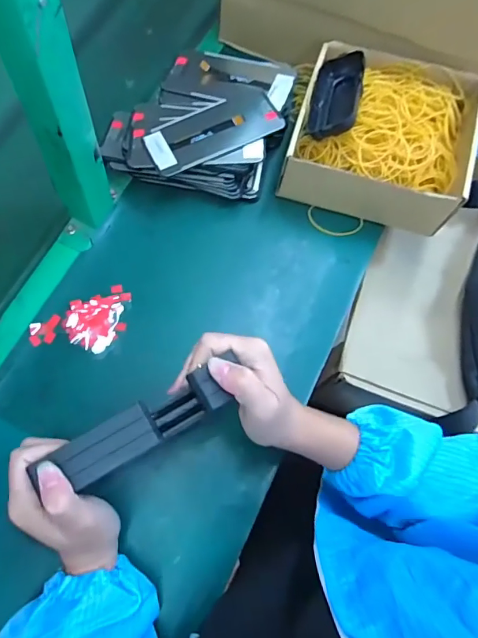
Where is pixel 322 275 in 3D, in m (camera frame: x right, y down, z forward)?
(0.091, -0.050, 0.545)

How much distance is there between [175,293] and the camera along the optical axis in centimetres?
51.9

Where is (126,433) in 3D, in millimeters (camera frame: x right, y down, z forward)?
(-92, 91, 341)

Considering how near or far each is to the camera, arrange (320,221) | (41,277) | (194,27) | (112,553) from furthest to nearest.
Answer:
1. (194,27)
2. (320,221)
3. (41,277)
4. (112,553)

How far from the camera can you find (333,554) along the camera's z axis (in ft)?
1.08

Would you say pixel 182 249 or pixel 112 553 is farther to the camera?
pixel 182 249

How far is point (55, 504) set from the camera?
0.981 ft

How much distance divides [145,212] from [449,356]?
0.41 meters

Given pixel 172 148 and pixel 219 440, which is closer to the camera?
pixel 219 440

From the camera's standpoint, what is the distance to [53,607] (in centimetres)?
31.8

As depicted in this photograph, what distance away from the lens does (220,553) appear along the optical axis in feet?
1.40

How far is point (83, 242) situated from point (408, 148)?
385 mm

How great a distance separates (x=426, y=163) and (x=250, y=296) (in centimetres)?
24.2

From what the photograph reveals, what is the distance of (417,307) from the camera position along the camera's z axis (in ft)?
1.98

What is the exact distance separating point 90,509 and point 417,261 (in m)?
0.50

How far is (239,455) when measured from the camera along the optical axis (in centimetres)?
46.2

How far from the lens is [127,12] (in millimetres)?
739

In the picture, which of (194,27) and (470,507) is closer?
(470,507)

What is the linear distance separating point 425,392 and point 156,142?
0.43 meters

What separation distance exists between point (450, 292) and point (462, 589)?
0.43 meters

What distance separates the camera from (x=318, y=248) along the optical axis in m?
0.56

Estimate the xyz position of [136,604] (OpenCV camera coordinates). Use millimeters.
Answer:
(-85, 228, 342)

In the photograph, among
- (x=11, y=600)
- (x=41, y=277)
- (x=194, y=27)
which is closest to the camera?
(x=11, y=600)
